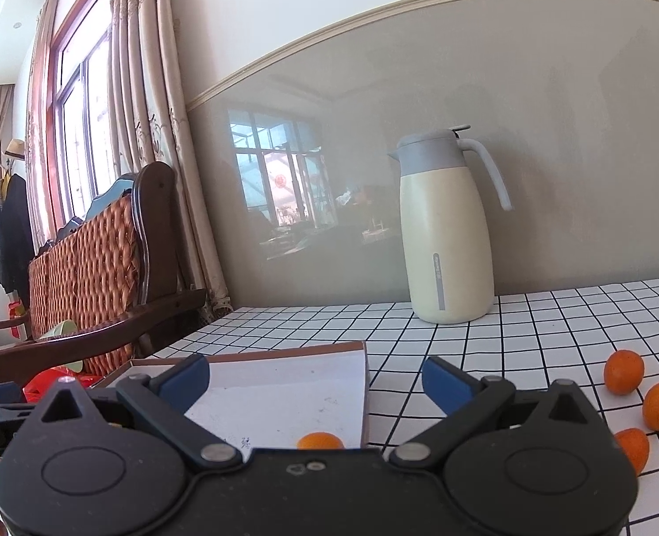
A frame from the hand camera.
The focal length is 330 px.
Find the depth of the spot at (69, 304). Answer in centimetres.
About 92.0cm
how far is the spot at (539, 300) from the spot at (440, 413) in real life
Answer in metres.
About 0.298m
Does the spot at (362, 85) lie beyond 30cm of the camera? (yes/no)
Yes
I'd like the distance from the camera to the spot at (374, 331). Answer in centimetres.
About 48.1cm
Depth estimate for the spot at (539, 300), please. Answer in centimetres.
About 43.8cm
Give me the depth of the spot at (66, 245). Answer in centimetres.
About 97.3cm
